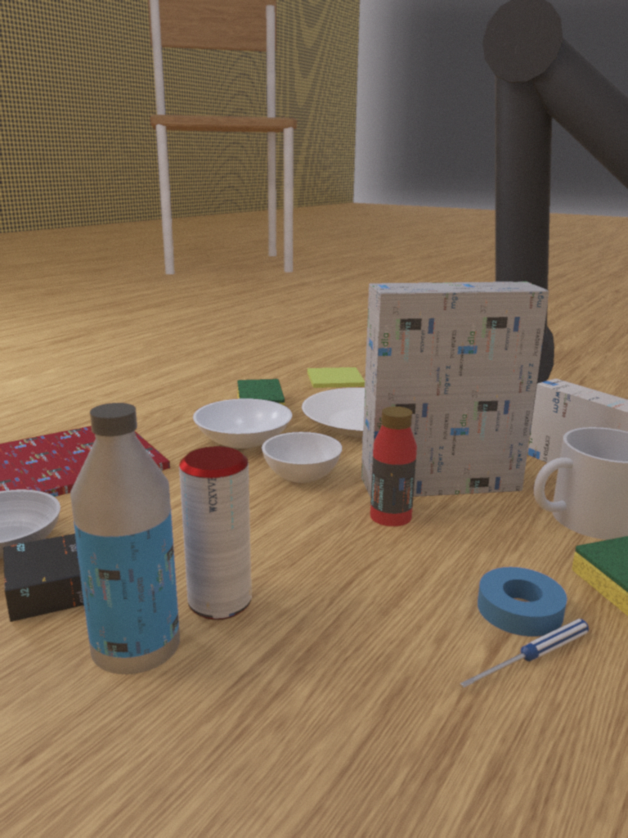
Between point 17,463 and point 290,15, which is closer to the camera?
point 17,463

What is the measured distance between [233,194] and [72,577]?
422.6 cm

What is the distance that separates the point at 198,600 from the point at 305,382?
2.080 ft

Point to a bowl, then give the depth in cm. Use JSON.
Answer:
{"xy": [242, 421], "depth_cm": 94.6}

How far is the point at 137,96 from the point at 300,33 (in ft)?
5.24

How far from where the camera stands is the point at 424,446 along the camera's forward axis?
29.20 inches

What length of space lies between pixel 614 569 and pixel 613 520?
0.333 ft

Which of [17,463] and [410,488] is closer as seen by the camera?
[410,488]

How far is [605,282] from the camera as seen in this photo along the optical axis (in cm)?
211.6

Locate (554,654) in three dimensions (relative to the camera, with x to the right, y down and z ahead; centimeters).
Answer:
(18.4, 17.9, 52.3)

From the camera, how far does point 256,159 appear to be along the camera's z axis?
4576 millimetres

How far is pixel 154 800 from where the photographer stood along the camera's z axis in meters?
0.40

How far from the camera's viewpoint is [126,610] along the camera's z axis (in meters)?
0.48

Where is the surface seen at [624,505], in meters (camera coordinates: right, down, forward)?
(0.302, 0.084, 0.667)

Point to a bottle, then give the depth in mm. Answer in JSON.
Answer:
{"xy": [393, 469], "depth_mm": 678}

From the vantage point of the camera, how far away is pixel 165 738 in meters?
0.44

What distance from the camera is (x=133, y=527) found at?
45.8cm

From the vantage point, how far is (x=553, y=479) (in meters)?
0.81

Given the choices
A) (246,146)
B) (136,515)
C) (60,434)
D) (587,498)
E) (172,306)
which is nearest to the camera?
(136,515)
